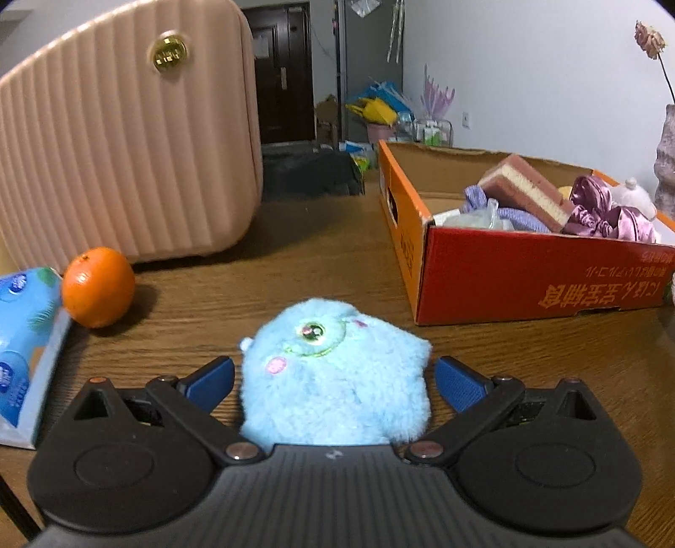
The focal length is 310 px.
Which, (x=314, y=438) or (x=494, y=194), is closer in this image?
(x=314, y=438)

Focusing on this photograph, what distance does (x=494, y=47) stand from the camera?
1.002 meters

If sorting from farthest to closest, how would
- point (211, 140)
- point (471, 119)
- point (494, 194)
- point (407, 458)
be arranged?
point (471, 119)
point (494, 194)
point (211, 140)
point (407, 458)

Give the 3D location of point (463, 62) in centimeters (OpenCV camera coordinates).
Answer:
(69.4, -119.2, 130.3)

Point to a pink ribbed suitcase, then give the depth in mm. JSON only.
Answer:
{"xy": [122, 143], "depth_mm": 180}

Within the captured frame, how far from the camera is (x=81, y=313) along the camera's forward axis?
17.0 cm

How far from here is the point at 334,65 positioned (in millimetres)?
3601

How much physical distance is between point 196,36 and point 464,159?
12.29 inches

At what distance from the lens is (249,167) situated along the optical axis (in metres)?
0.243

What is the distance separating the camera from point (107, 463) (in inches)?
1.72

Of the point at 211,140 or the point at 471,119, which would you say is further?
the point at 471,119

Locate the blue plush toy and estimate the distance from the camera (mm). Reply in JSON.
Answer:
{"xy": [333, 371], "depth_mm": 125}

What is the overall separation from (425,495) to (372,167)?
2.494 m

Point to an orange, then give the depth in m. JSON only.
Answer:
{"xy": [98, 286], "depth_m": 0.173}

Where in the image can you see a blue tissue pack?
(25, 350)

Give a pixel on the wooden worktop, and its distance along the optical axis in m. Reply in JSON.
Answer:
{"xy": [262, 269], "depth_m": 0.248}

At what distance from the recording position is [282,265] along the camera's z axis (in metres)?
0.252

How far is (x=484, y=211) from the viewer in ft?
0.599

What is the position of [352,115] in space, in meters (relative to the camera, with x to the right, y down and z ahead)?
(0.142, -1.402, 2.398)

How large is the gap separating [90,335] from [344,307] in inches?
7.79

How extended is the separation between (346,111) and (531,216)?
262.6 cm

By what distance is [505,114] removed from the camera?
3.605 ft
